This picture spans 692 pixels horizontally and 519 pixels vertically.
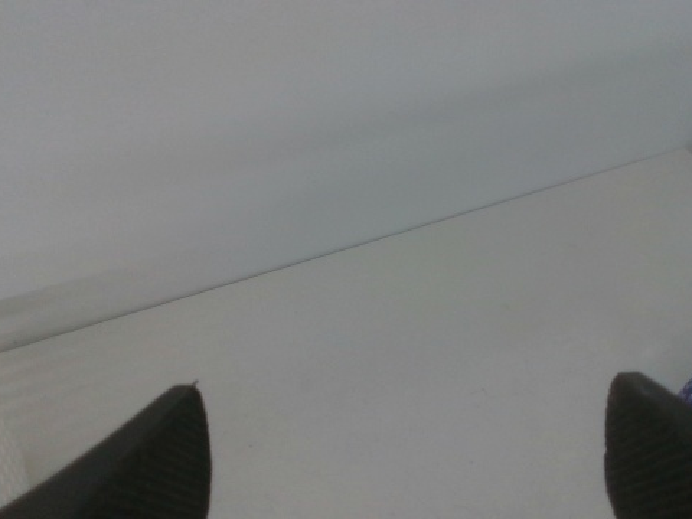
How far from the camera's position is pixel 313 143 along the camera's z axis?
597mm

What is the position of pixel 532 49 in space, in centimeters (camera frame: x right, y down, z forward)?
(17.9, -20.2, 62.1)

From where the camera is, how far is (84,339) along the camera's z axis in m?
0.647

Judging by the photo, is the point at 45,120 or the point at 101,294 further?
the point at 101,294

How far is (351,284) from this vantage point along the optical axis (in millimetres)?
706

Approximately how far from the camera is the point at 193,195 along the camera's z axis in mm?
585

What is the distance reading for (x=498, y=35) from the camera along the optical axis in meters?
0.589

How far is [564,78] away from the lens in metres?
0.672

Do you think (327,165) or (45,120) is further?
(327,165)

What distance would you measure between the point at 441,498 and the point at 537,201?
0.396 meters

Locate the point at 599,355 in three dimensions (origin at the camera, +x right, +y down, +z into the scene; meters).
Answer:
(0.255, 0.097, 0.646)

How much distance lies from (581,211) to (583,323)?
0.172 metres

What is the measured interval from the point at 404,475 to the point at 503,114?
1.225ft

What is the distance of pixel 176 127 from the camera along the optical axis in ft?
1.718

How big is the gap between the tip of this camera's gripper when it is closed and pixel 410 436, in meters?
0.494

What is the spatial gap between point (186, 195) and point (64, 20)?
0.603ft

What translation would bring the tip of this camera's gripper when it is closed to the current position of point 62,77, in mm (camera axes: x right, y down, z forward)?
(-202, -155, 338)

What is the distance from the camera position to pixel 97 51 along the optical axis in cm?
45.2

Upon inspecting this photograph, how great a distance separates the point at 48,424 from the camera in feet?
1.927

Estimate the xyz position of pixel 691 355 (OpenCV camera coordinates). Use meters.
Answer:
(0.348, 0.097, 0.644)

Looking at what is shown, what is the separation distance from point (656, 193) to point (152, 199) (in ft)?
1.972

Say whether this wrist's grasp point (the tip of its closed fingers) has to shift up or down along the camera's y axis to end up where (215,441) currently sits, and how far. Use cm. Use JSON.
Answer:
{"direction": "down", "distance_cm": 12.8}

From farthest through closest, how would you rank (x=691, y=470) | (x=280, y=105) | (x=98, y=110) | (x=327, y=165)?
(x=327, y=165) > (x=280, y=105) > (x=98, y=110) > (x=691, y=470)

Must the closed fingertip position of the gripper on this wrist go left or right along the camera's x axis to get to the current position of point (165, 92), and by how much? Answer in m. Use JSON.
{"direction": "left", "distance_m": 0.145}

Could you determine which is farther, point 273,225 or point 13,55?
point 273,225

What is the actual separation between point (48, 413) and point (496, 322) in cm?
43.2

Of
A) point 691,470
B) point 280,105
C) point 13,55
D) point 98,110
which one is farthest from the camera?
point 280,105
